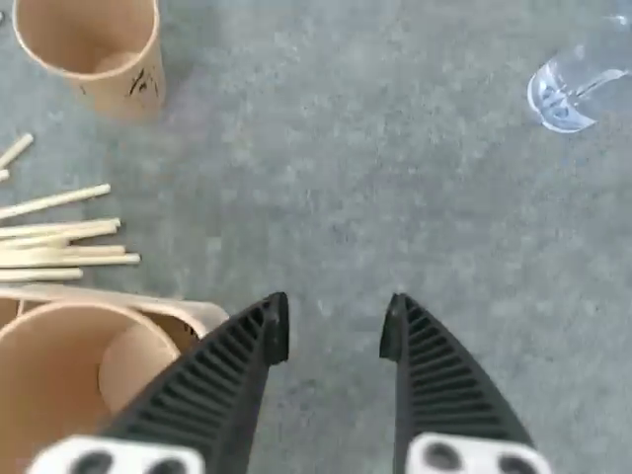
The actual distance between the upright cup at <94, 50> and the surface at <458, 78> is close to 0.275 meters.
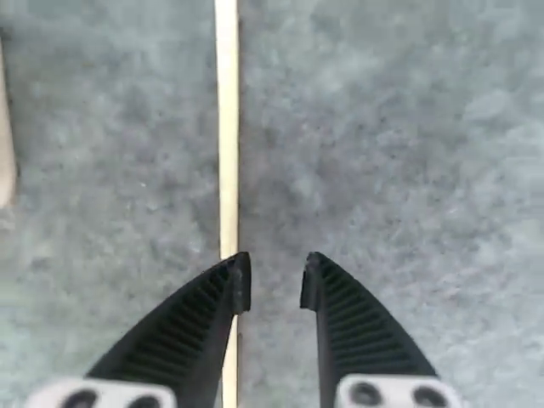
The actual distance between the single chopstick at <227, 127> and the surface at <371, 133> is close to 0.045 meters.
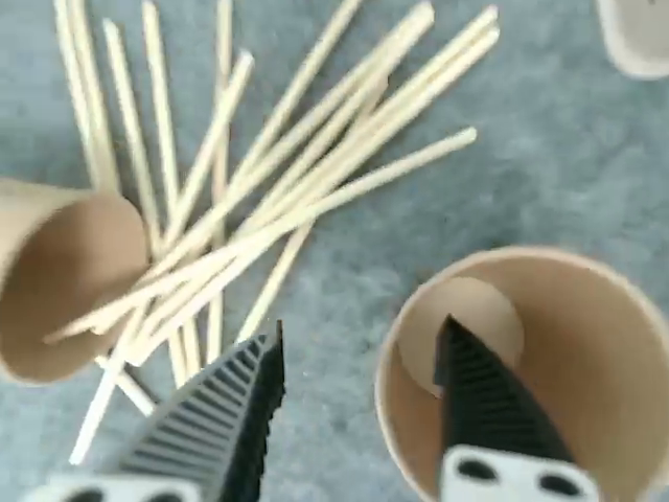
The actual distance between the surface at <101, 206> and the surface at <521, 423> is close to 0.164 meters.
